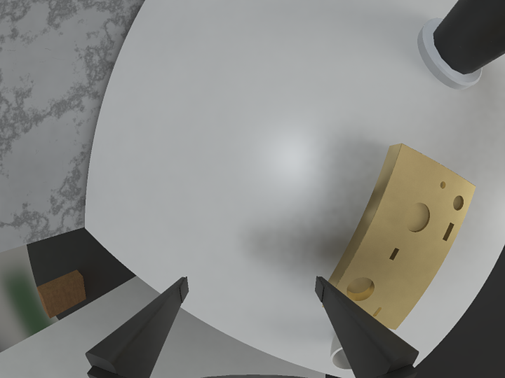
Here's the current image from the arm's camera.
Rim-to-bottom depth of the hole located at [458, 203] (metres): 0.006 m
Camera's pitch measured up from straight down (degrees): 19 deg
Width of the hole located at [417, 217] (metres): 0.028 m
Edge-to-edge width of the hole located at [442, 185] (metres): 0.007 m
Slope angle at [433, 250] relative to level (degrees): 0 deg
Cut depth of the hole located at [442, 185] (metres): 0.005 m
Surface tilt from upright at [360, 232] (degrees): 0 deg
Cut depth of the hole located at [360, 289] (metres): 0.015 m
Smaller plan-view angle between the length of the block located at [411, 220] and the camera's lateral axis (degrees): 70 deg
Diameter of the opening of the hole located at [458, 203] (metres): 0.015 m
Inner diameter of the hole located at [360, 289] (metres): 0.029 m
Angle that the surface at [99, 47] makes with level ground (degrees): 90 deg
